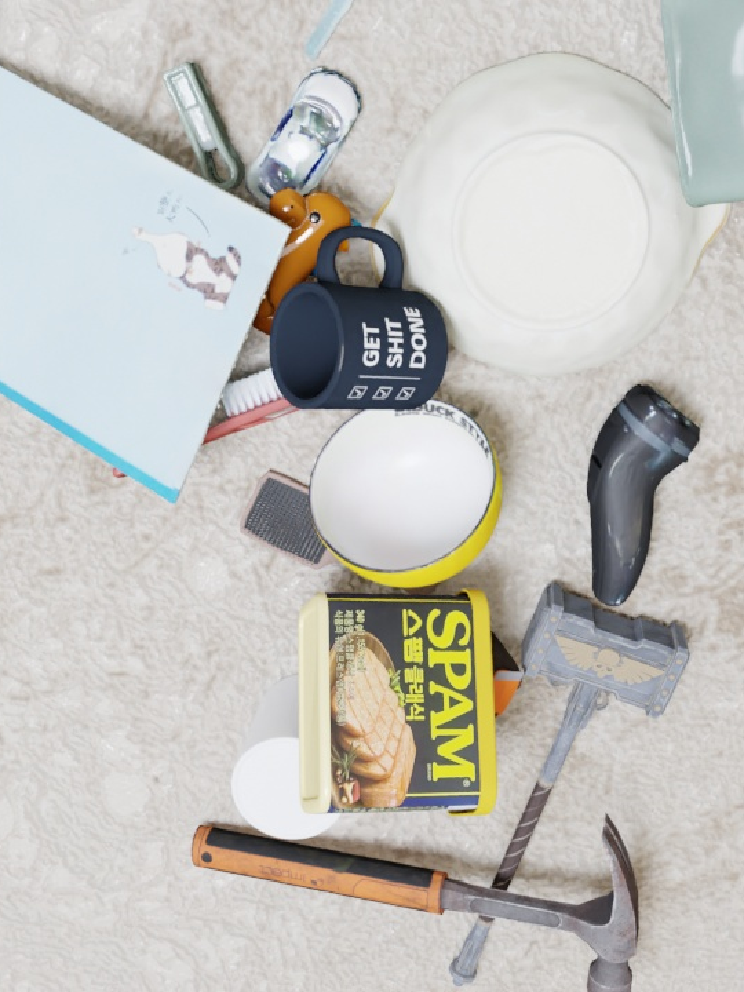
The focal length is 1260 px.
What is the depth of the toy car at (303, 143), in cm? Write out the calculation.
Opposite edges: (343, 75), (266, 202)
Actual span across the line of sight ≈ 8.7 cm
Span in the image = √((343 − 266)² + (202 − 75)²) = 149 px
Distance from the camera = focal length × actual span ÷ span in the image = 1260 × 8.7 ÷ 149 = 73.6 cm
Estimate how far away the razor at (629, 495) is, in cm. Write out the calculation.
Opposite edges: (675, 407), (594, 596)
Actual span across the line of sight ≈ 12.8 cm
Span in the image = √((675 − 594)² + (596 − 407)²) = 206 px
Distance from the camera = focal length × actual span ÷ span in the image = 1260 × 12.8 ÷ 206 = 78.3 cm
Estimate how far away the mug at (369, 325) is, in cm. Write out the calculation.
Opposite edges: (359, 225), (359, 410)
Actual span across the line of sight ≈ 10.7 cm
Span in the image = 410 − 225 = 185 px
Distance from the camera = focal length × actual span ÷ span in the image = 1260 × 10.7 ÷ 185 = 72.9 cm
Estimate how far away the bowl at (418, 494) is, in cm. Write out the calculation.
Opposite edges: (309, 494), (502, 494)
Actual span across the line of sight ≈ 11.9 cm
Span in the image = 502 − 309 = 193 px
Distance from the camera = focal length × actual span ÷ span in the image = 1260 × 11.9 ÷ 193 = 77.7 cm
